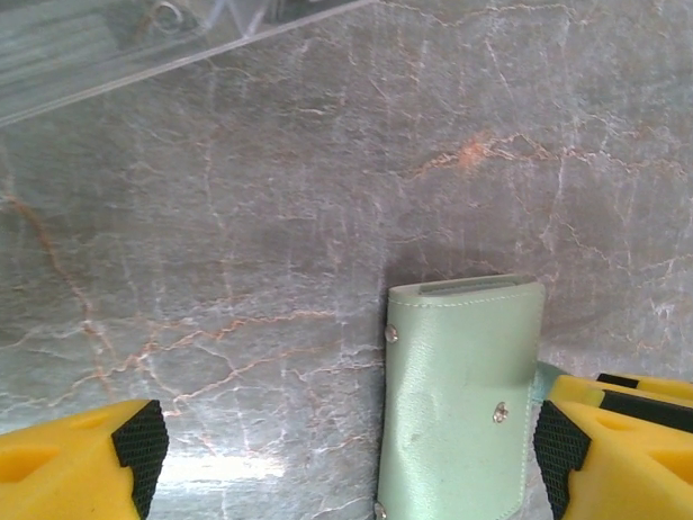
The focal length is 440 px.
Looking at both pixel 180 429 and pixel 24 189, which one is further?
pixel 180 429

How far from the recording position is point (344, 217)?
0.502 ft

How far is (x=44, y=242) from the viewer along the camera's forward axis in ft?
0.36

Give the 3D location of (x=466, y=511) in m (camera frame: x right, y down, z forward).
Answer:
(0.050, 0.105, 0.184)

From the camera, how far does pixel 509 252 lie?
0.659 feet

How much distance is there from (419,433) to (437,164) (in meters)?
0.10

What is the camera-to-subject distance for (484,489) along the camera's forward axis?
0.19 metres

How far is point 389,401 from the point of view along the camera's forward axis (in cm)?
16.3

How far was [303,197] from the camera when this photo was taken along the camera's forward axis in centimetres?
14.4

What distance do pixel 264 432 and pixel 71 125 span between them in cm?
10.8

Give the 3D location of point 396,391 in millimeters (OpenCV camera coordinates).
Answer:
(18, 47, 160)

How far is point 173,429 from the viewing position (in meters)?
0.13

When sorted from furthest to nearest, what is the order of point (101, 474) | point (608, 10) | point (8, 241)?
point (608, 10), point (8, 241), point (101, 474)

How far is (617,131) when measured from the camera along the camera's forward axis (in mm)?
233

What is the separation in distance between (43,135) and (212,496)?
0.382 feet

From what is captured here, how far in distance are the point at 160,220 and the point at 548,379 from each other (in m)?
0.17

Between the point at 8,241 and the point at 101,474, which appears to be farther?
the point at 8,241
